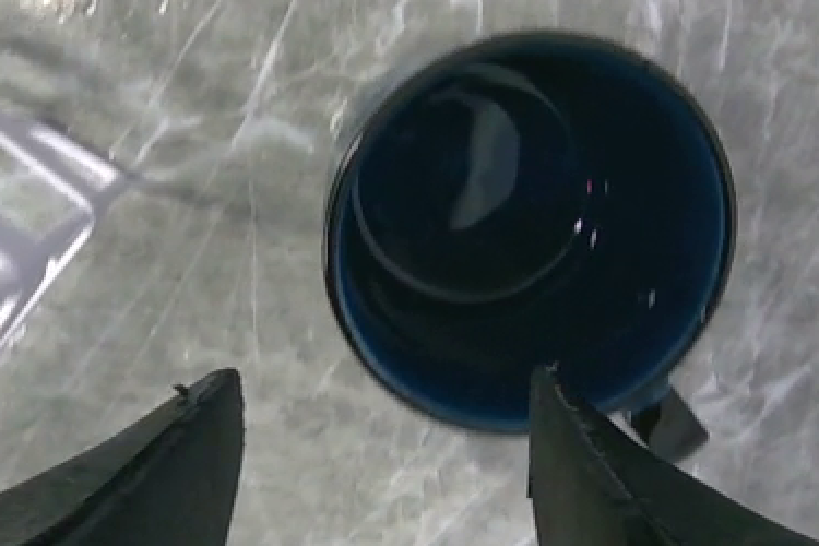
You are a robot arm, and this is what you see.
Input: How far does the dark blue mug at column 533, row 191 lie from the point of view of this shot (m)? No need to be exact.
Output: 0.26 meters
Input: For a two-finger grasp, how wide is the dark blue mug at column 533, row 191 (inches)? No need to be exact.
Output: 3 inches
